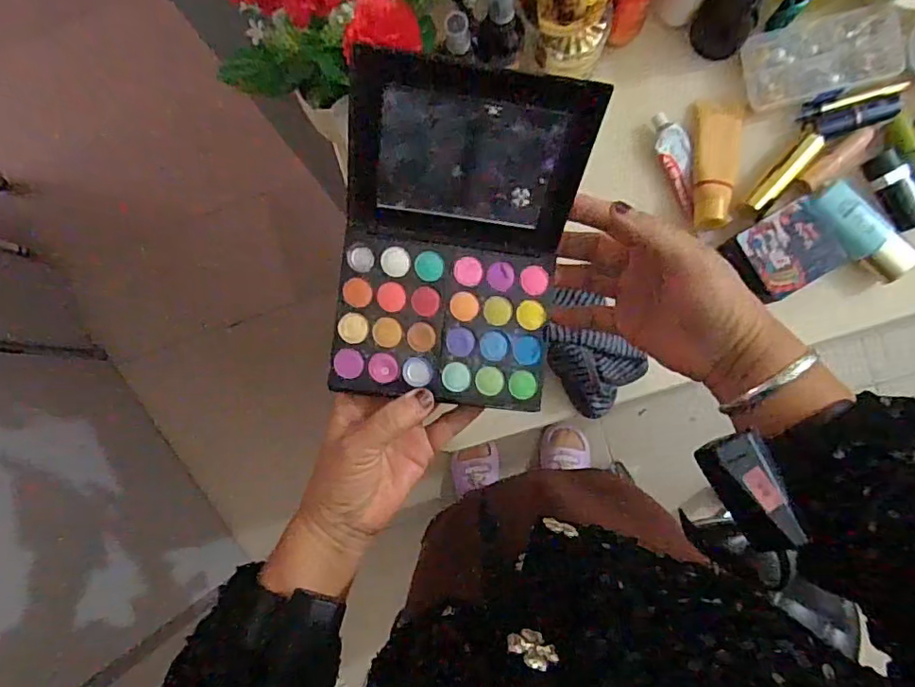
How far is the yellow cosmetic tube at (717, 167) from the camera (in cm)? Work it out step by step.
Edges: (717, 102), (711, 231)
True span ≈ 11.8 cm
Apparent span = sqrt((717 - 711)^2 + (231 - 102)^2) = 129 px
Focal length ≈ 550 px
Depth = focal length * true span / apparent span = 550 * 11.8 / 129 = 50.3 cm
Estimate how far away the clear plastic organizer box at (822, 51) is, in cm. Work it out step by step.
Edges: (741, 79), (904, 35)
True span ≈ 15.0 cm
Apparent span = sqrt((904 - 741)^2 + (79 - 35)^2) = 169 px
Depth = focal length * true span / apparent span = 550 * 15.0 / 169 = 48.8 cm
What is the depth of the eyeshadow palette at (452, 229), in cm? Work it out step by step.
Edges: (488, 66), (440, 403)
True span ≈ 21.1 cm
Apparent span = sqrt((488 - 440)^2 + (403 - 66)^2) = 340 px
Depth = focal length * true span / apparent span = 550 * 21.1 / 340 = 34.1 cm
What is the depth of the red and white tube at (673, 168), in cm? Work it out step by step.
Edges: (677, 122), (685, 215)
True span ≈ 8.6 cm
Apparent span = sqrt((685 - 677)^2 + (215 - 122)^2) = 93 px
Depth = focal length * true span / apparent span = 550 * 8.6 / 93 = 50.9 cm
